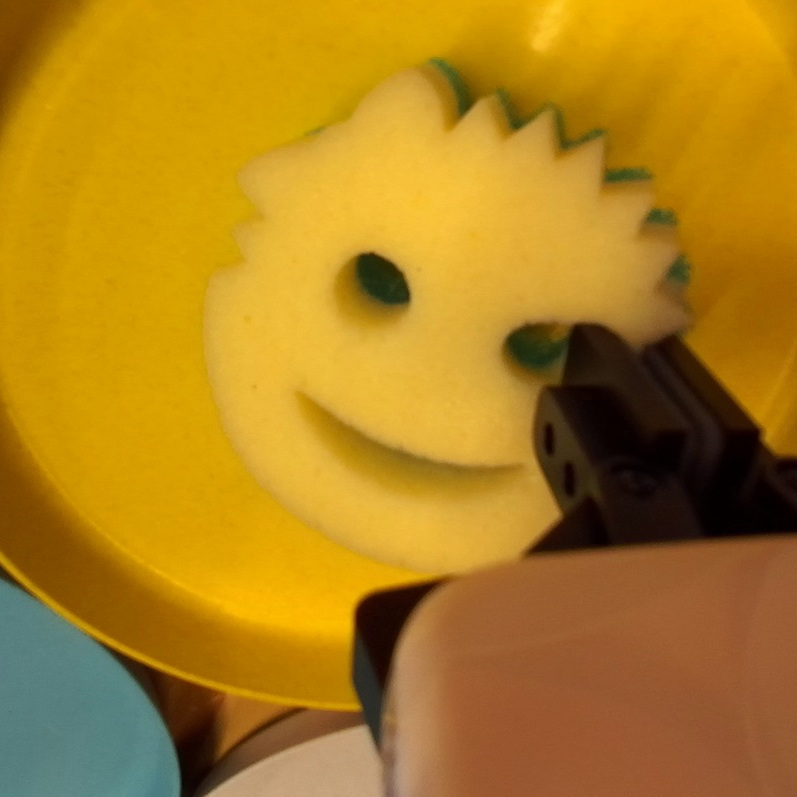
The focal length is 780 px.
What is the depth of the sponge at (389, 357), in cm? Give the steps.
Actual size ≈ 9.9 cm
Edges: (288, 510), (554, 111)
Size in pixels = √((554 − 288)² + (510 − 111)²) = 480 px
Depth = focal length × actual size ÷ size in pixels = 780 × 9.9 ÷ 480 = 16.1 cm
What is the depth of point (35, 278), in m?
0.20
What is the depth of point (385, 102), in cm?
14.5
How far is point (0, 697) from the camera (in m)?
0.29
